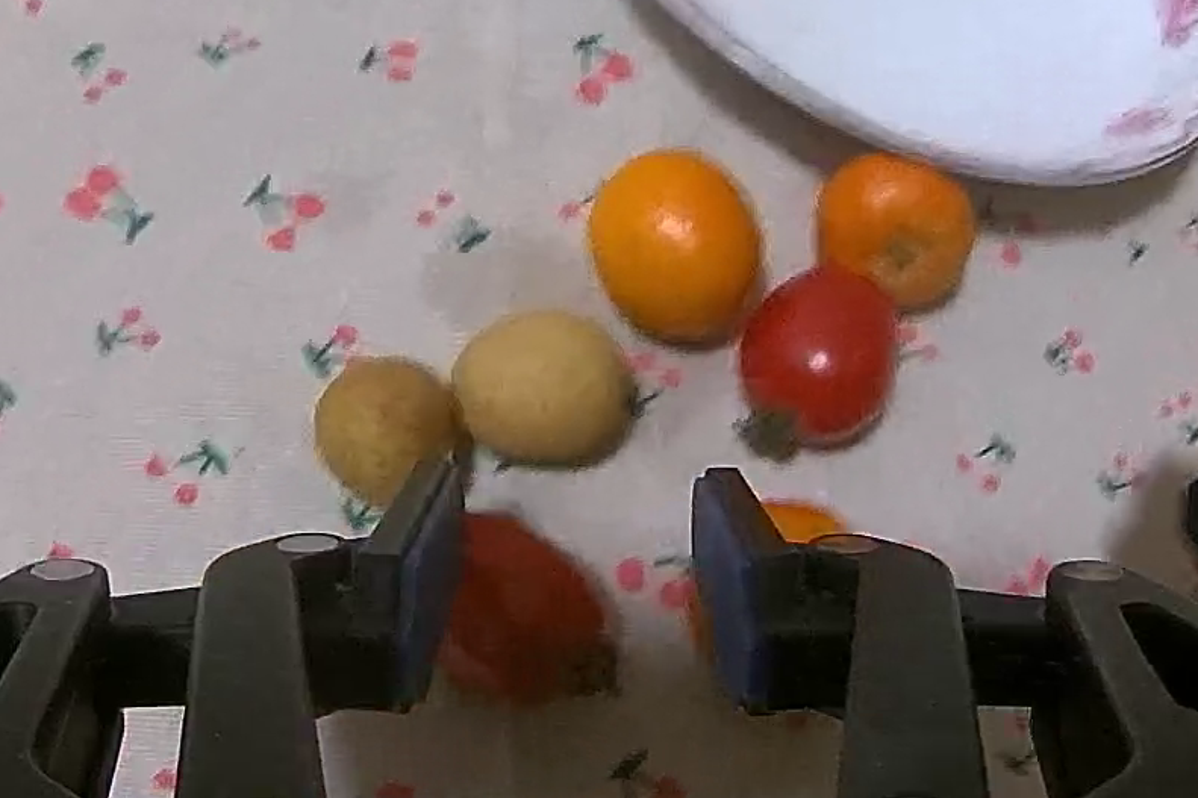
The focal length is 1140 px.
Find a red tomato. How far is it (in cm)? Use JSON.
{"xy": [815, 356], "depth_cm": 20.3}
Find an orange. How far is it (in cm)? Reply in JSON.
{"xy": [671, 232], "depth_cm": 20.7}
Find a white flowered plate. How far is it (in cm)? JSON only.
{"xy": [1026, 6], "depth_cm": 28.6}
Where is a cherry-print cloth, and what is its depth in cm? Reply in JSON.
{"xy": [117, 14], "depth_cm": 23.6}
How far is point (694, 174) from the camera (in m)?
0.212
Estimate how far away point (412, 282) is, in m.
0.221
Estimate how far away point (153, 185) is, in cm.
21.9
